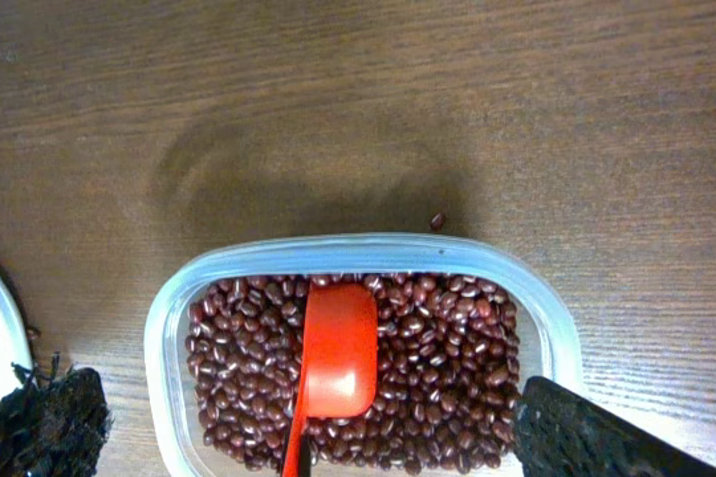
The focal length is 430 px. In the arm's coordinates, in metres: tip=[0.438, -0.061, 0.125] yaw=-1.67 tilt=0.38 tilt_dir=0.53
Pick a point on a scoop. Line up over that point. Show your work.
Scoop: at (341, 316)
Going straight down, the gripper lands at: (360, 304)
Gap right in the image ≈ -0.006 m
Gap up in the image ≈ -0.004 m
Image right, in the arm's axes = (cos(yaw), sin(yaw)) = (cos(-1.67), sin(-1.67)) = (-0.099, -0.995)
Image up, in the arm's axes = (-sin(yaw), cos(yaw)) = (0.995, -0.099)
Move = gap right × image right + gap up × image up = -0.006 × (-0.099, -0.995) + (-0.004) × (0.995, -0.099) = (-0.003, 0.006) m
Target = tip + move = (0.438, -0.061) + (-0.003, 0.006) = (0.435, -0.055) m
Distance to move = √((-0.003)² + 0.006²) = 0.007 m
Lined up before the move (within 0.02 m)? 0.007 < 0.02, so yes
